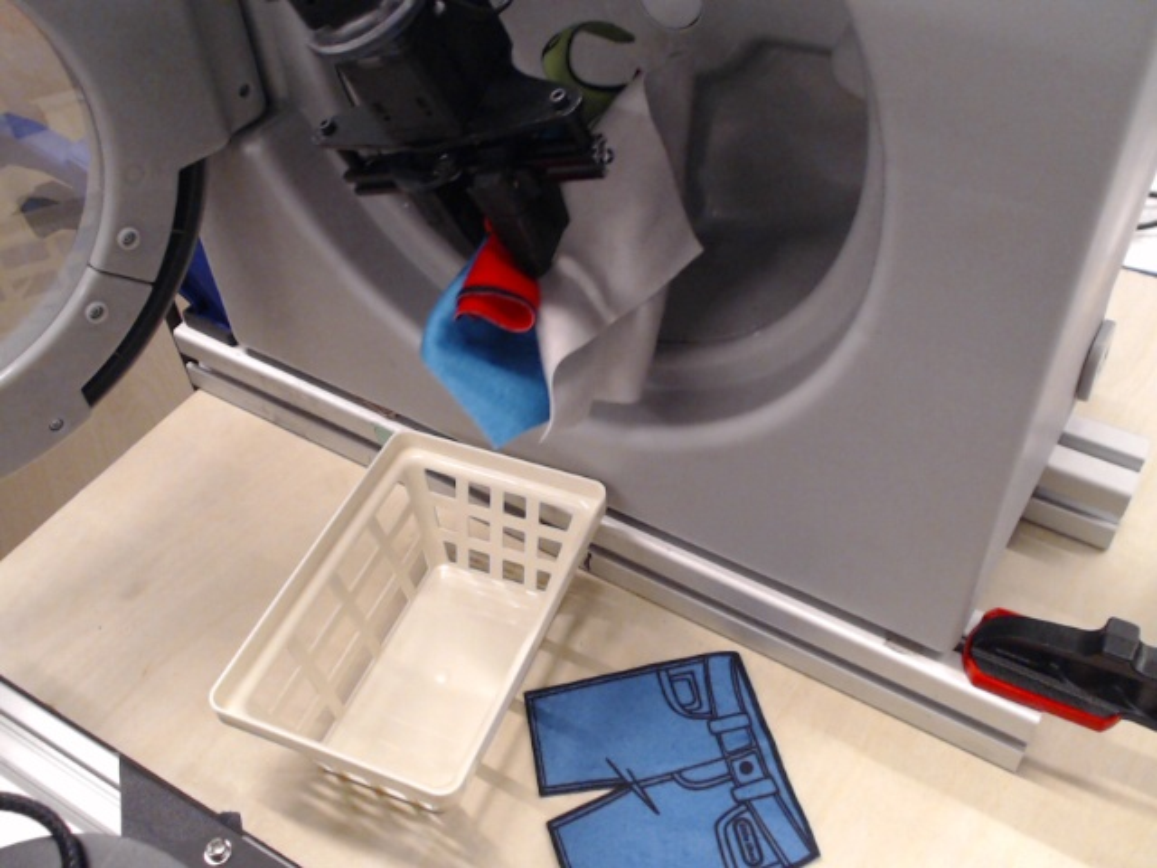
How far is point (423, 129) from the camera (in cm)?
34.0
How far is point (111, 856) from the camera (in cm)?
25.4
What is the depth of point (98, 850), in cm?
25.5
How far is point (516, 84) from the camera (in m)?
0.34
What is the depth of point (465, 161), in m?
0.36
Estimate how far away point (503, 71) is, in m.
0.35
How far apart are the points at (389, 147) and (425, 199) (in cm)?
2.2
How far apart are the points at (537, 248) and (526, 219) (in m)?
0.02
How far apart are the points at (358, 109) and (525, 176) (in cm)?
6.5
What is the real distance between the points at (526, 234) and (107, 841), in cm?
21.8
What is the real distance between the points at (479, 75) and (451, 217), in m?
0.05
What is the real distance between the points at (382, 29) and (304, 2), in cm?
2.2
